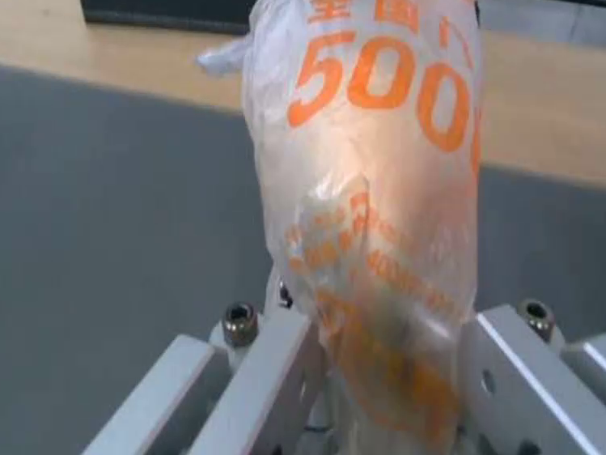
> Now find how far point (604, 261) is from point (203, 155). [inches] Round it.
The distance is about 11 in.
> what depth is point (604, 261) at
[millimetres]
The depth is 257 mm.
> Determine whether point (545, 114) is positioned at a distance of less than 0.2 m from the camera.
no
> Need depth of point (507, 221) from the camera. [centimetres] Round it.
Maybe 27 cm.
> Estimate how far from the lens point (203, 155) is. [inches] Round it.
11 in.
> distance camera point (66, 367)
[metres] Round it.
Roughly 0.19 m from the viewpoint.
